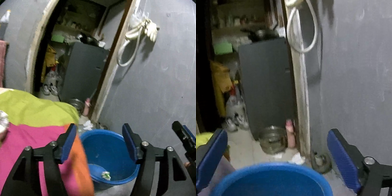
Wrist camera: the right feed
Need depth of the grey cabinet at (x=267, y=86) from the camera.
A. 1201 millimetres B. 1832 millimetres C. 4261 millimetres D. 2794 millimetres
A.

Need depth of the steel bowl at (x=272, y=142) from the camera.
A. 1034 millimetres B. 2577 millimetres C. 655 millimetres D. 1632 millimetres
A.

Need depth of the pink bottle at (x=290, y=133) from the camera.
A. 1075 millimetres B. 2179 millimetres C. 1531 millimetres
A.

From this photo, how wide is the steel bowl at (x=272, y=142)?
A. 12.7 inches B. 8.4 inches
B.

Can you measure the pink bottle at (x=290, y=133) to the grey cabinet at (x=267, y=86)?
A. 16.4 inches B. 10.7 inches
A.

